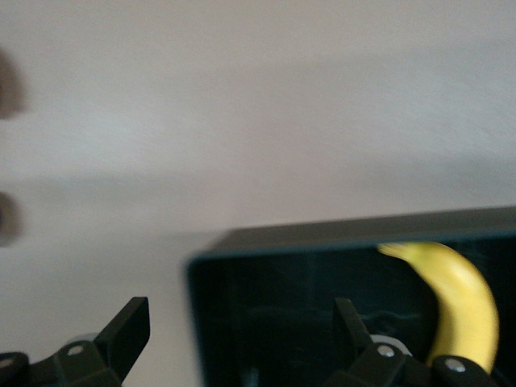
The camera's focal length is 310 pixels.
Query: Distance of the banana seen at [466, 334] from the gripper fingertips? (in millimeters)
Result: 223
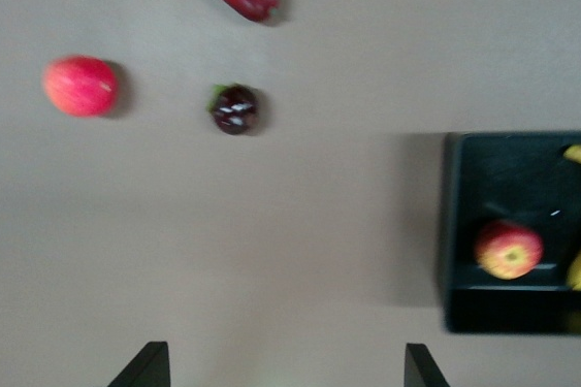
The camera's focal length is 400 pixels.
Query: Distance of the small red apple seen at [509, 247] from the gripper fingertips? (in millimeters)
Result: 395
